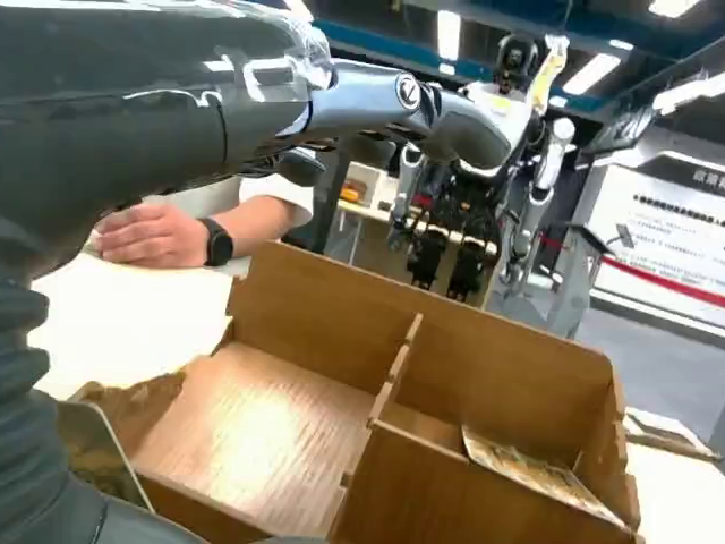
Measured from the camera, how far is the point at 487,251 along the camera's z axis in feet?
7.065

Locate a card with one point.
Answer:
(534, 470)

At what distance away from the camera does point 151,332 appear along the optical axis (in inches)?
17.40

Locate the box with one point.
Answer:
(280, 419)

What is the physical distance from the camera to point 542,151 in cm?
204.2

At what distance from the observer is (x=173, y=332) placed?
458mm

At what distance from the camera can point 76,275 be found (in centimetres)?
53.1

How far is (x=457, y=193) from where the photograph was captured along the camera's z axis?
2.120 m
